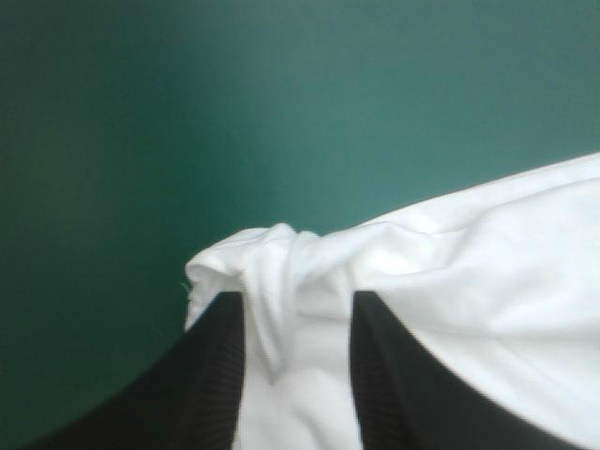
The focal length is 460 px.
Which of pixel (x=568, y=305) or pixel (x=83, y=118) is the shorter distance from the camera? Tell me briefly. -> Pretty sure it's pixel (x=568, y=305).
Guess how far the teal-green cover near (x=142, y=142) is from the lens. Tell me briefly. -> The camera is 27 centimetres from the teal-green cover near (x=142, y=142).
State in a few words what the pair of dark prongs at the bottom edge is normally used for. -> Grasping and holding objects
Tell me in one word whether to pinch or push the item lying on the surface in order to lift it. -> Pinch
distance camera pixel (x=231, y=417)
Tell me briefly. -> The camera is 10 centimetres from pixel (x=231, y=417).
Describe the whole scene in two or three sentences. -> A rumpled piece of white fabric lies on a plain dark green surface, with a raised fold near its left end. Two dark, blurry gripper fingers reach in from the bottom edge, on either side of part of the fabric.
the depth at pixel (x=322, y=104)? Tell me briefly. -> Looks like 26 centimetres.
